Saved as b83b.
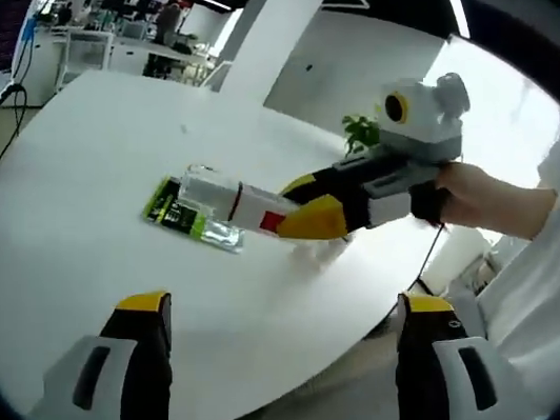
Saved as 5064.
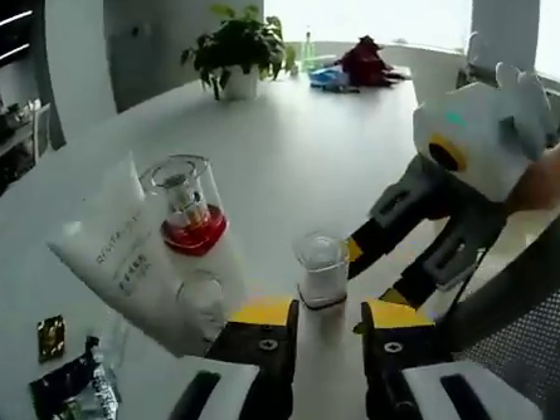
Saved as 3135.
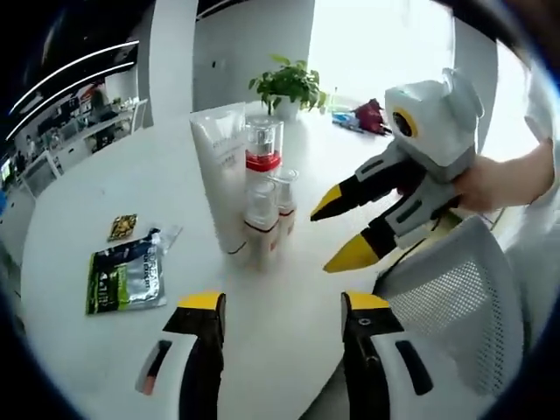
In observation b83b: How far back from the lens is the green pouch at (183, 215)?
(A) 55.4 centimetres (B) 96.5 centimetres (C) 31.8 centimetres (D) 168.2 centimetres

C

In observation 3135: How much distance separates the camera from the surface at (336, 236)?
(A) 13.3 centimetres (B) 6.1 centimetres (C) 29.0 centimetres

C

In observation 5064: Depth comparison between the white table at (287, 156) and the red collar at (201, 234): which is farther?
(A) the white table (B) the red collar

A

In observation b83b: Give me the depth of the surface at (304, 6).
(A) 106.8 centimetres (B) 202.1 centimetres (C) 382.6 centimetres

B

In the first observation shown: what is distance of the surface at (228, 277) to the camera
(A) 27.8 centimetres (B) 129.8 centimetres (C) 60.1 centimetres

A

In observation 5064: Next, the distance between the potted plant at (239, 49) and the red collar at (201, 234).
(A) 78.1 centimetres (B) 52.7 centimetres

A

